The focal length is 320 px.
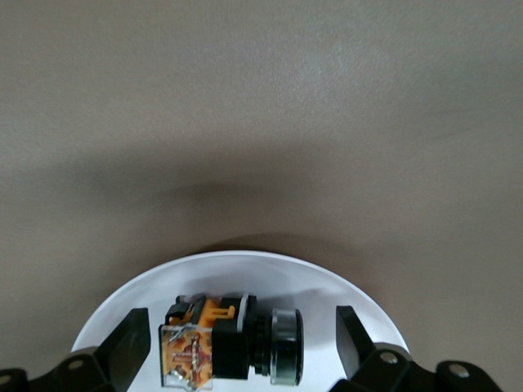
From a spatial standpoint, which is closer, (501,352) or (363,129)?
(363,129)

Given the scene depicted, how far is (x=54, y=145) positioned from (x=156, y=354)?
4.79 inches

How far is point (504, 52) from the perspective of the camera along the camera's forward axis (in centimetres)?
14.5

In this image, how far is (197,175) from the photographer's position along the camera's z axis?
0.157m

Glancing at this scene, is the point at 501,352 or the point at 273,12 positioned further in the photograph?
the point at 501,352

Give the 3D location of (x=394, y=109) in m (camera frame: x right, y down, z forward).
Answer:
(0.063, -0.042, 0.150)

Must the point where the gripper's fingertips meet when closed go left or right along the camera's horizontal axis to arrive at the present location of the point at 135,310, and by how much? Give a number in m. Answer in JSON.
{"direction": "left", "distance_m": 0.048}

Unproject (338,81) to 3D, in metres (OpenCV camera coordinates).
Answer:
(0.035, -0.054, 0.147)

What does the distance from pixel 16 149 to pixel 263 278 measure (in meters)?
0.136

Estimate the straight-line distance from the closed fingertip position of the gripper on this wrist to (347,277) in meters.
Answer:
0.059

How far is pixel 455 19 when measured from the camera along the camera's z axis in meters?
0.141

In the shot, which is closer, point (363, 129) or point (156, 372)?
point (363, 129)

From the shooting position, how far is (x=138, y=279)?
0.501 ft

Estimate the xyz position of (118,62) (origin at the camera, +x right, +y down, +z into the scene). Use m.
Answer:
(-0.066, -0.062, 0.144)

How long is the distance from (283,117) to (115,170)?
87 mm

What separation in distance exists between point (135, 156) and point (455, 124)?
6.17 inches

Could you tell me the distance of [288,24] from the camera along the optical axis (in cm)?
14.1

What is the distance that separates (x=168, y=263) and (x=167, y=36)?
0.106 m

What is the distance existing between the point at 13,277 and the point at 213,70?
0.499 ft

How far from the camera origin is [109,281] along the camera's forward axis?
0.555 ft

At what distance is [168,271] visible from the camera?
0.511 feet

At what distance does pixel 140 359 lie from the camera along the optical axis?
0.140 m

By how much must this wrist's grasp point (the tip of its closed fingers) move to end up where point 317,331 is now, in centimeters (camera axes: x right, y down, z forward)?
(4.0, 1.4, 0.8)

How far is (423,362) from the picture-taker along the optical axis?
0.599ft

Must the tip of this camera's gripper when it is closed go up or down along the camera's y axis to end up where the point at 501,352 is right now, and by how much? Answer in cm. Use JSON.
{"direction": "down", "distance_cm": 3.0}
